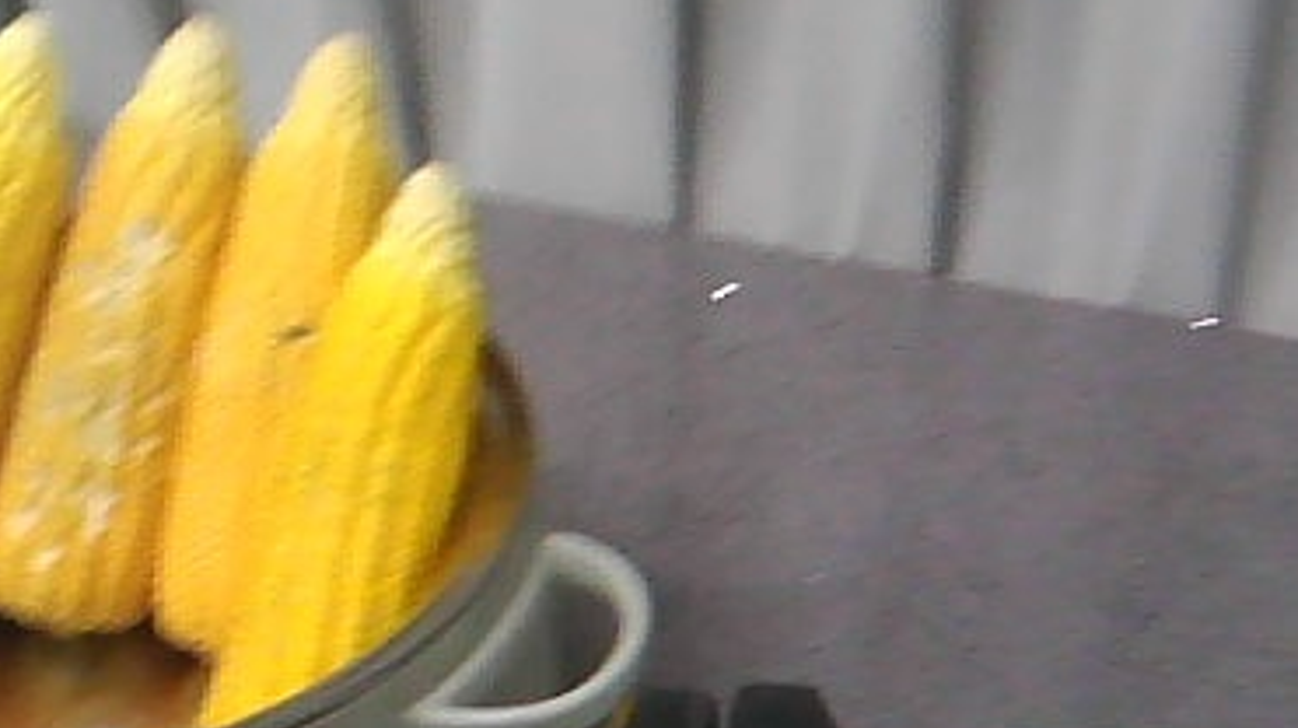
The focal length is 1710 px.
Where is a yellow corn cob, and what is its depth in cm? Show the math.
Pixel: (68, 544)
Opposite edges: (52, 632), (177, 32)
Span in pixels = √((177 - 52)² + (632 - 32)²) = 613 px
Actual span ≈ 17.4 cm
Distance from the camera = focal length · actual span / span in pixels = 1710 · 17.4 / 613 = 48.5 cm
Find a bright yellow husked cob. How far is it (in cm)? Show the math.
Pixel: (323, 173)
Opposite edges: (155, 616), (370, 50)
Span in pixels = √((370 - 155)² + (616 - 50)²) = 605 px
Actual span ≈ 16.8 cm
Distance from the camera = focal length · actual span / span in pixels = 1710 · 16.8 / 605 = 47.5 cm
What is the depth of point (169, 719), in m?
0.481
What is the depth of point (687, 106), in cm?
78.9
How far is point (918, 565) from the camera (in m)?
0.616
